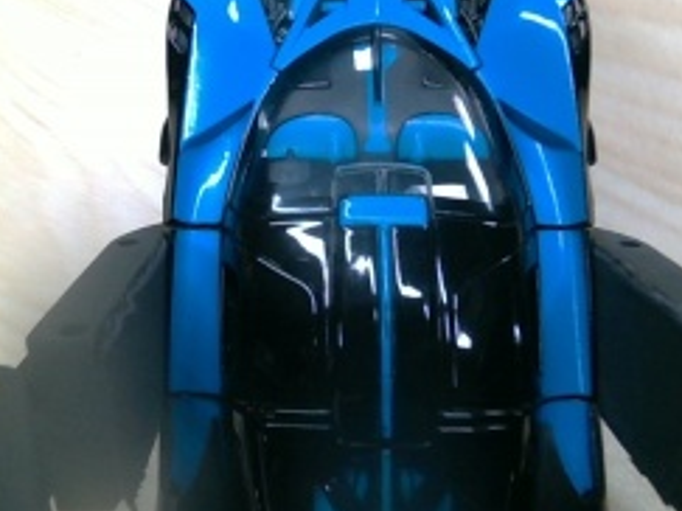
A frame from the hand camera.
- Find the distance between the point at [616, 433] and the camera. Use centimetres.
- About 8.1 centimetres.
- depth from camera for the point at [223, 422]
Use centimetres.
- It's 7.9 centimetres away.
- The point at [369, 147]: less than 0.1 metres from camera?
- Yes
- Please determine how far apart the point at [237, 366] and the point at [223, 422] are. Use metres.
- Somewhere around 0.007 metres.
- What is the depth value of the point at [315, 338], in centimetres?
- The depth is 7.8 centimetres.
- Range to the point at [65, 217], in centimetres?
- Around 13.8 centimetres.
